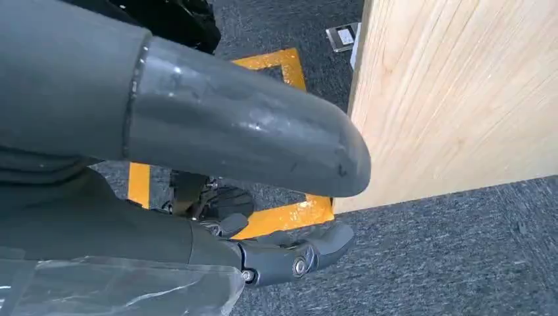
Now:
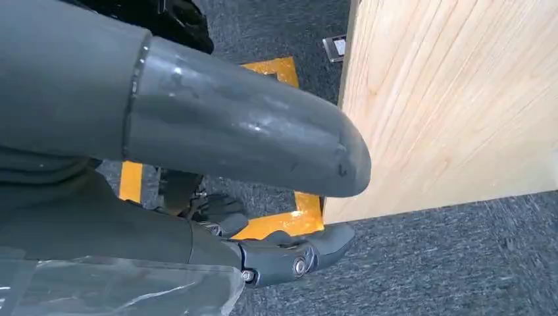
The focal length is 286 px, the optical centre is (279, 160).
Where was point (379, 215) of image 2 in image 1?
[389, 203]
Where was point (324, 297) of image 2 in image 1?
[337, 286]
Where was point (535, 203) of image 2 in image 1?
[547, 187]
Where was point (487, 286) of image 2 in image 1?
[500, 270]
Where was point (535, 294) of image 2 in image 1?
[549, 277]
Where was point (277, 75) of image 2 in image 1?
[281, 67]
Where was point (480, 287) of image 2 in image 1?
[493, 272]
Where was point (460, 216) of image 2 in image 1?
[471, 202]
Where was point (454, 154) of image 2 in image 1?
[467, 136]
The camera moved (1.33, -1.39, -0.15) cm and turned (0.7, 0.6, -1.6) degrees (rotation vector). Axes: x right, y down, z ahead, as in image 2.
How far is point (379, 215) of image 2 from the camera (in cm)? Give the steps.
Same point in image 1: (389, 203)
Lens distortion: small
Corrected for the turn = (389, 203) rotated by (-0.7, -0.6, 1.6) degrees = (385, 209)
Parallax in x = 385 - 379 = 6 px, too small to triangulate
Depth by eye ≈ 68.3 cm
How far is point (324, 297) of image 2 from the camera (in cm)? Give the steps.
Same point in image 1: (337, 286)
Lens distortion: small
Corrected for the turn = (337, 286) rotated by (-0.7, -0.6, 1.6) degrees = (331, 291)
Parallax in x = 331 - 324 = 7 px, too small to triangulate
Depth by eye ≈ 62.0 cm
